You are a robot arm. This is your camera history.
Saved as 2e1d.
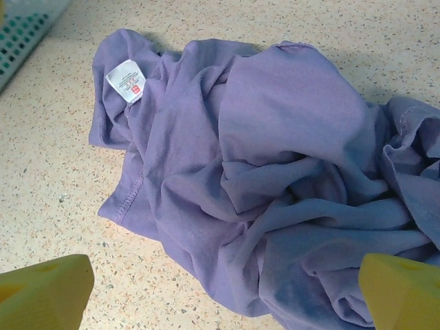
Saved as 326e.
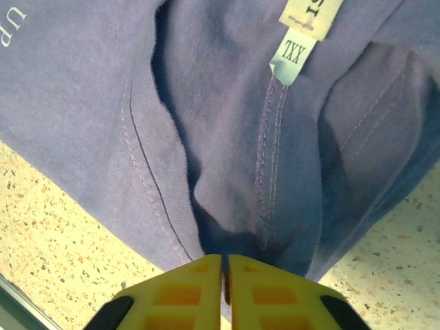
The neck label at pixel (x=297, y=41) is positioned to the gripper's right.
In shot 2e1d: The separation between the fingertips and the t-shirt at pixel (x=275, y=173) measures 0.08 m.
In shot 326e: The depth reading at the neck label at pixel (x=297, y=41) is 0.09 m.
